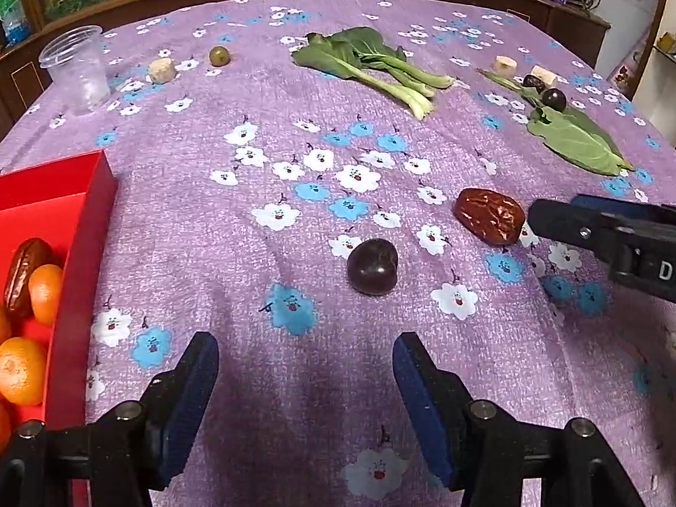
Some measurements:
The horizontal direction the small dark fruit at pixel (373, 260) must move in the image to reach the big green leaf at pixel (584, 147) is right.
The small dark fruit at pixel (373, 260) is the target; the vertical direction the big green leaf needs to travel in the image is down.
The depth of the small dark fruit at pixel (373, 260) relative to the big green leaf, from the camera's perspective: closer.
